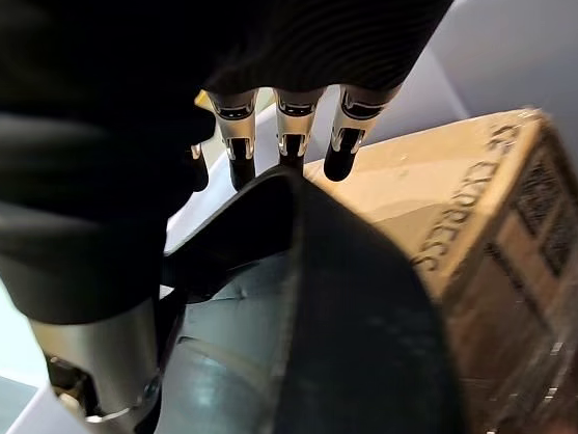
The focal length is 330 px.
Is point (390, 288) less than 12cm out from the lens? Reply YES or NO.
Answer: YES
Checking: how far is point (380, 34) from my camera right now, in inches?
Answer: about 3.1in
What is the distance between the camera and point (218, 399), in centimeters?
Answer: about 13.5cm
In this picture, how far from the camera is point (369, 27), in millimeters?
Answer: about 75mm
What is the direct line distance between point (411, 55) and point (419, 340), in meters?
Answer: about 0.070m
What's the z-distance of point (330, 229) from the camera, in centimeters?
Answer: about 8.2cm
